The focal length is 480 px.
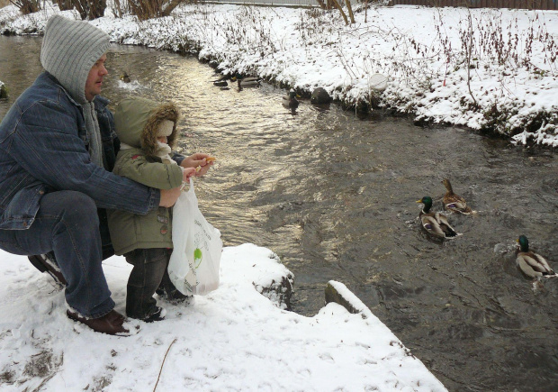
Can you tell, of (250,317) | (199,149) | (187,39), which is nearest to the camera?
(250,317)

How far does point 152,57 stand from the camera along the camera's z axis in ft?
65.4

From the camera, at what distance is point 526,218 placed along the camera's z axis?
6289 millimetres

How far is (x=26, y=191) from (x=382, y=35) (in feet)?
45.9

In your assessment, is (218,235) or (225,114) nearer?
(218,235)

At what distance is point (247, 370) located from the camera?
271cm

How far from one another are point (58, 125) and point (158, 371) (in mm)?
1461

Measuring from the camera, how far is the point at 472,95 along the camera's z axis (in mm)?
9656

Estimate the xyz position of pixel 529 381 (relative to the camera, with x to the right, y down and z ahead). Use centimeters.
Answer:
(199, 147, 377)

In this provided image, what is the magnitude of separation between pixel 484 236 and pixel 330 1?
14.6 metres

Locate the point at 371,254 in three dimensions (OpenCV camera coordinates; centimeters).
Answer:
(110, 70, 566)

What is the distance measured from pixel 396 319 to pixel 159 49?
20454 millimetres

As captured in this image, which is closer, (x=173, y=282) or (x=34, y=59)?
(x=173, y=282)

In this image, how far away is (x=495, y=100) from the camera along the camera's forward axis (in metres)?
9.39

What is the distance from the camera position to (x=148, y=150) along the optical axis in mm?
3006

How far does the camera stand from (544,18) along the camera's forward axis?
1299cm

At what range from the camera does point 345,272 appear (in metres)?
5.30

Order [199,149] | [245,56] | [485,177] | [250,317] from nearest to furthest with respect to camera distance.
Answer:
[250,317] < [485,177] < [199,149] < [245,56]

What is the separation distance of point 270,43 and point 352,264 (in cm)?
1268

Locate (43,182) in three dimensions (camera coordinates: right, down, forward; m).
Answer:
(-1.33, -0.08, 2.69)

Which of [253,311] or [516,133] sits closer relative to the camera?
[253,311]

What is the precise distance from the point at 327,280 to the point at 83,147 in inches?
123

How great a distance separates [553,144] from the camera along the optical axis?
835cm
